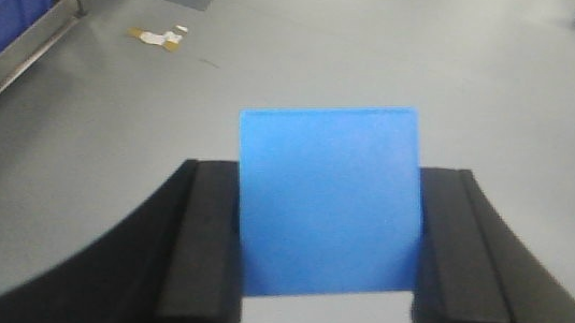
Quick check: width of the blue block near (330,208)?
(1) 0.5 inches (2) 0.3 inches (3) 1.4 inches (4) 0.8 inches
3
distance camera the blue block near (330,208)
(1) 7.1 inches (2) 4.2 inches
2
